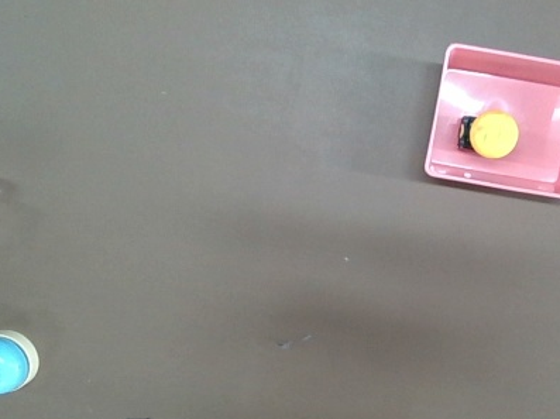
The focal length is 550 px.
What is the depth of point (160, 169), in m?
0.53
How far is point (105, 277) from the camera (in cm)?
55.5
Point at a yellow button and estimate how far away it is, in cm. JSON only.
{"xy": [494, 130], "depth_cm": 44.0}
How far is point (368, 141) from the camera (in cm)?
52.4
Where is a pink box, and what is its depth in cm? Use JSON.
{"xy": [559, 102], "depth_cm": 51.3}
